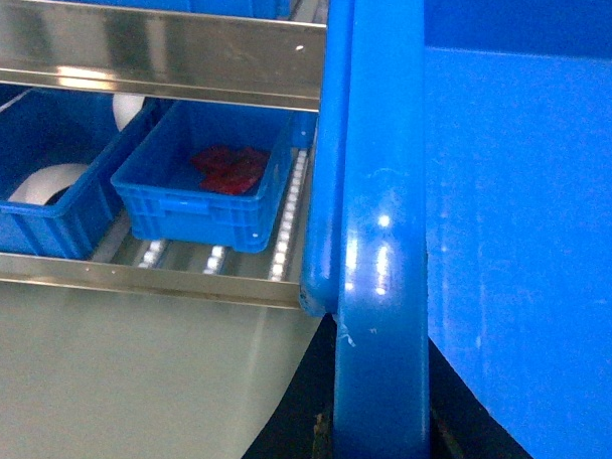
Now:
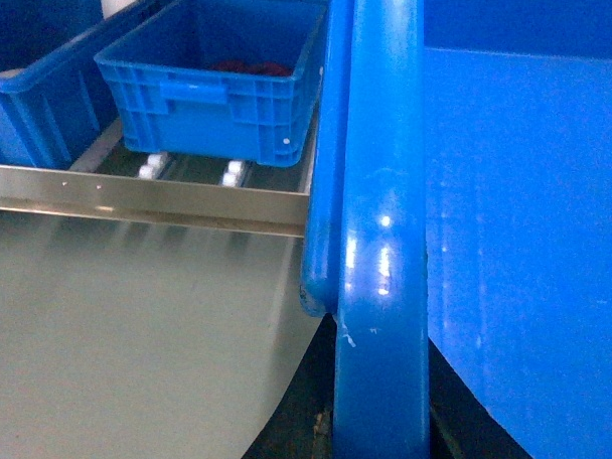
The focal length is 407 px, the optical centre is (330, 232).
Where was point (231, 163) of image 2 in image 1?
[214, 248]
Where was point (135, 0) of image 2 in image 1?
[140, 109]
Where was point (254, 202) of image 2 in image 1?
[230, 284]
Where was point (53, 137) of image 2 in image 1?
[80, 236]
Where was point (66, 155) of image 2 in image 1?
[89, 247]
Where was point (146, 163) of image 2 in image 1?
[149, 249]
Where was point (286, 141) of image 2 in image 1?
[255, 235]
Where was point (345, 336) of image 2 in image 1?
on the gripper
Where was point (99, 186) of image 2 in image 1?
[113, 272]
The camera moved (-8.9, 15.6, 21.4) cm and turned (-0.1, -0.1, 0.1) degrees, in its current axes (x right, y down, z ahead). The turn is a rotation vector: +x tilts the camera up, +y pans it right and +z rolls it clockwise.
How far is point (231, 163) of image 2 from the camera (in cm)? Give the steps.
In image 1: (214, 248)
Lens distortion: small
Without the rotation = (214, 248) rotated by (0.1, 0.1, -0.1) degrees = (215, 247)
Parallax in y = 247 - 163 = 84 px
Pixels from centre = 247 - 232 = 15 px
Depth = (focal length · move down - pixels from centre · move ahead) / parallax = (407 · 15.6 - 15 · 21.4) / 84 = (6349.2 - 321) / 84 = 6028.2 / 84 = 71.8 cm
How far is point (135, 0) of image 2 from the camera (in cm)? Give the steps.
In image 1: (140, 109)
Lens distortion: small
Without the rotation = (140, 109) rotated by (0.1, 0.1, -0.1) degrees = (141, 109)
Parallax in y = 109 - 0 = 109 px
Pixels from centre = 109 - 232 = -123 px
Depth = (focal length · move down - pixels from centre · move ahead) / parallax = (407 · 15.6 - (-123) · 21.4) / 109 = (6349.2 - (-2632.2)) / 109 = 8981.4 / 109 = 82.4 cm
